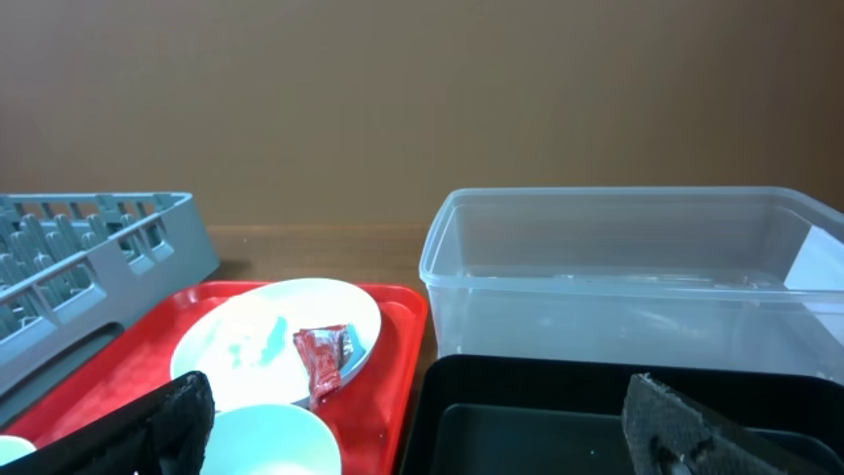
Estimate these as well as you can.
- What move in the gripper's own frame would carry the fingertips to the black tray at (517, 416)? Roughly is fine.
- Right: 3 inches, down: 7 inches, forward: 6 inches
